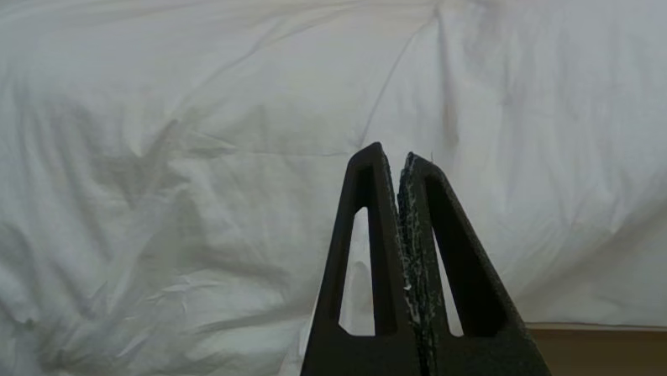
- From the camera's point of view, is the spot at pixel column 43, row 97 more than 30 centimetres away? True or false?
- true
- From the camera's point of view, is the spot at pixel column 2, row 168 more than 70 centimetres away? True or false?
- false
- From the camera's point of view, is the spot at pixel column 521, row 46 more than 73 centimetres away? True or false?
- false
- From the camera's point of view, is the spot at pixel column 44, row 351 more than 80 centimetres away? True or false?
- false
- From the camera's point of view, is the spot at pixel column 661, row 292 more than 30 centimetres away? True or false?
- true
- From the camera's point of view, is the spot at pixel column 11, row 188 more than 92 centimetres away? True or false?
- false
